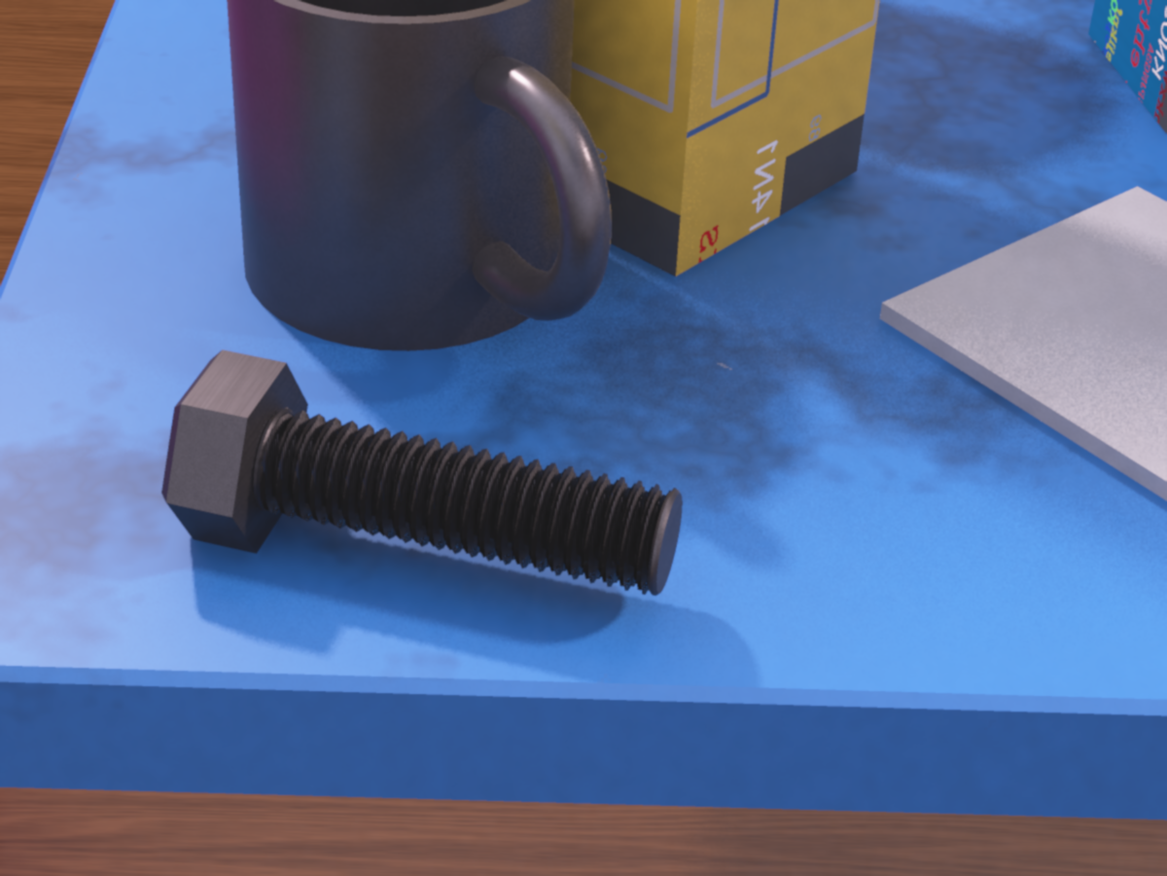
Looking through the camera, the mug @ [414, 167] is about 42 centimetres away.
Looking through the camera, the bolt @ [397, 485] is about 38 centimetres away.
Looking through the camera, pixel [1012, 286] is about 47 centimetres away.
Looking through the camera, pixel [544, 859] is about 131 centimetres away.
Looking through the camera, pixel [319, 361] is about 45 centimetres away.
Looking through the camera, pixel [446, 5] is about 48 centimetres away.
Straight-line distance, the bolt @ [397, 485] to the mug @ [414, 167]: 8 centimetres.
